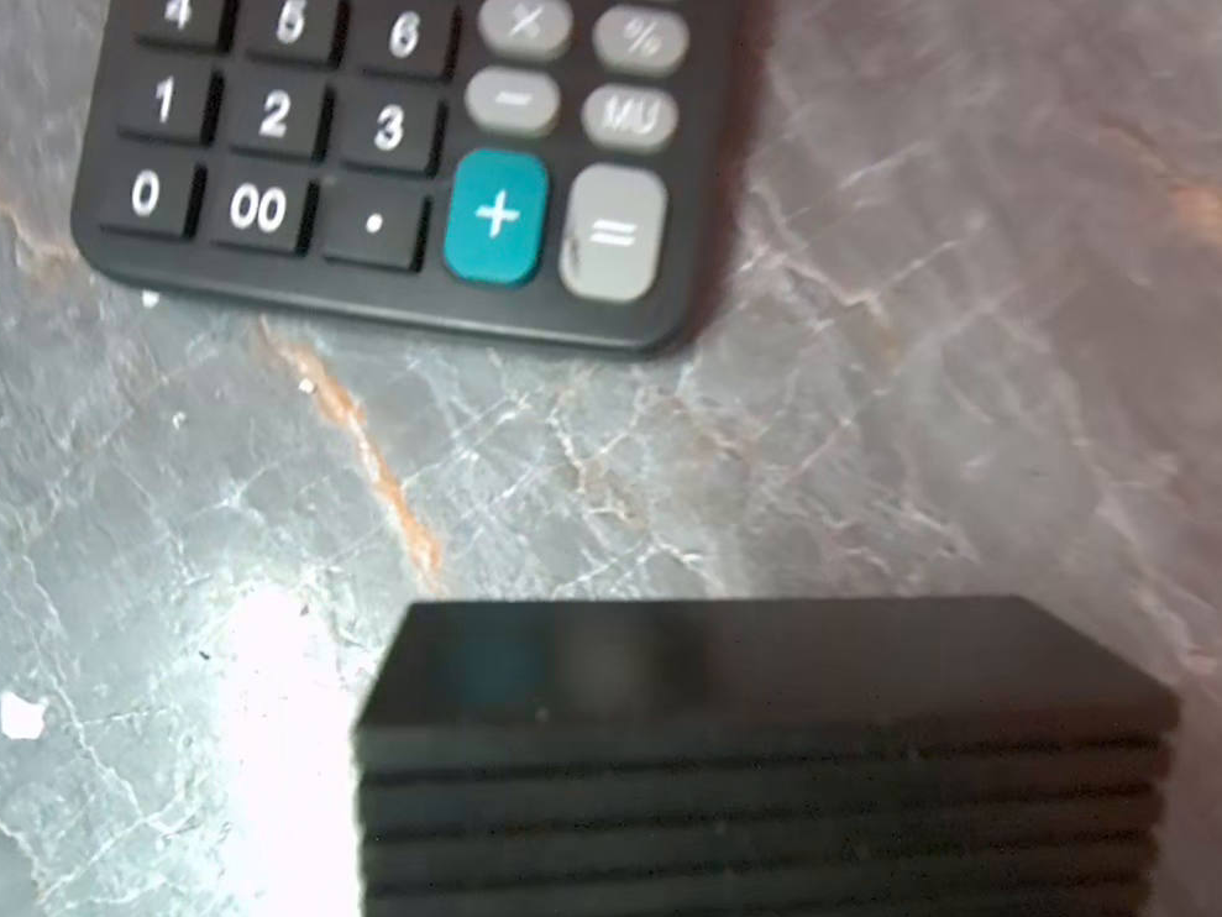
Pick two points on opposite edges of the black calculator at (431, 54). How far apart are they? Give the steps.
Physical span: about 11.9 cm
Endpoints: (107, 21), (732, 85)
Apparent span = sqrt((732 - 107)^2 + (85 - 21)^2) = 628 px
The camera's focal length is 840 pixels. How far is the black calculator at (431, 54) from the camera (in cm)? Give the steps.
Depth = focal length * physical span / apparent span = 840 * 11.9 / 628 = 15.9 cm
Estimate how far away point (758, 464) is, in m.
0.159
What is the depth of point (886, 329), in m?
0.164
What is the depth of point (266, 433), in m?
0.160
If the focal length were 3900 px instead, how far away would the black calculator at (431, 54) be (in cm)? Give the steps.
Depth = focal length * physical span / apparent span = 3900 * 11.9 / 628 = 73.9 cm
